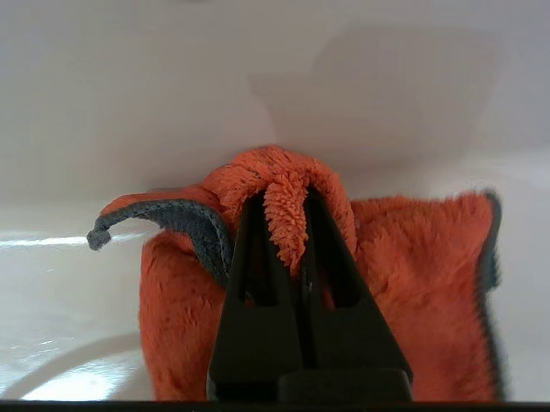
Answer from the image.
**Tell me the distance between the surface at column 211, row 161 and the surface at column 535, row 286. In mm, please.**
128 millimetres

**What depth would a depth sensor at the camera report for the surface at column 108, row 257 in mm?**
147 millimetres

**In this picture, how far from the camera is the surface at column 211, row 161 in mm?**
133 millimetres

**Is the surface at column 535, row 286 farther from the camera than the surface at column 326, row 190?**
yes

